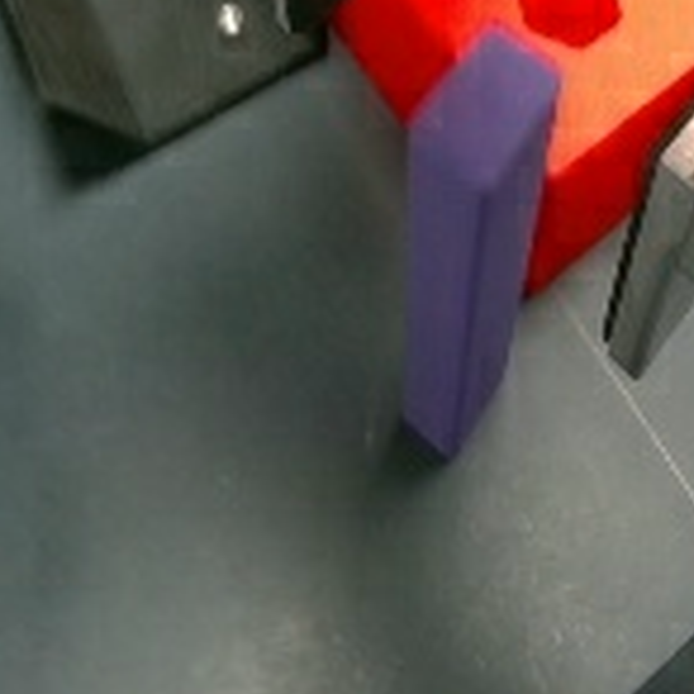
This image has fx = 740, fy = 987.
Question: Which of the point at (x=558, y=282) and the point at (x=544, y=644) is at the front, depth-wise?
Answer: The point at (x=544, y=644).

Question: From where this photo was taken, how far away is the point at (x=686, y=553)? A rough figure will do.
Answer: 21 centimetres.

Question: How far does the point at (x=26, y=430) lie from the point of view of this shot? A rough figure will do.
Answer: 24 centimetres.

